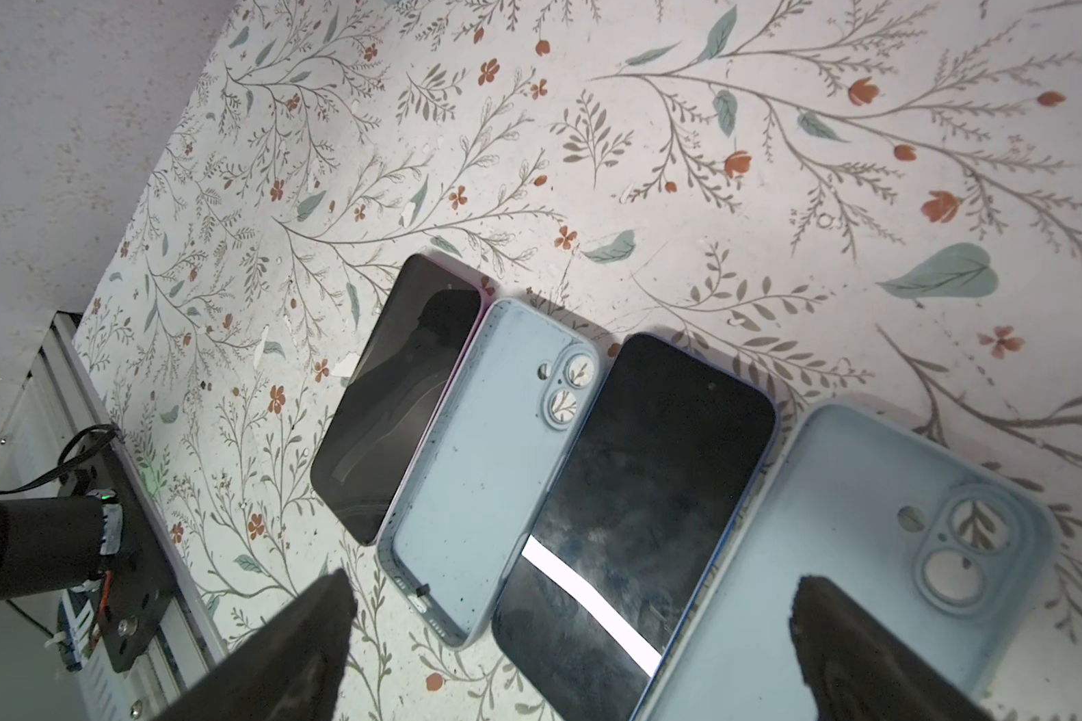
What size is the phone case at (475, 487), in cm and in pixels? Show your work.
Physical size ~ 15.4 cm
Edges: (417, 611), (554, 321)
Size in the image = sqrt((554 - 417)**2 + (611 - 321)**2) = 321 px
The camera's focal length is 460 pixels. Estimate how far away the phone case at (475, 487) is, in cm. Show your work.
Depth = focal length * physical size / size in the image = 460 * 15.4 / 321 = 22.1 cm
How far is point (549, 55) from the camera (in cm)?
26.9
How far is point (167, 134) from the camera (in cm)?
53.1
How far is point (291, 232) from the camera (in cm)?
35.0
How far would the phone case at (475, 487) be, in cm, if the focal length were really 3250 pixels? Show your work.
Depth = focal length * physical size / size in the image = 3250 * 15.4 / 321 = 155.9 cm
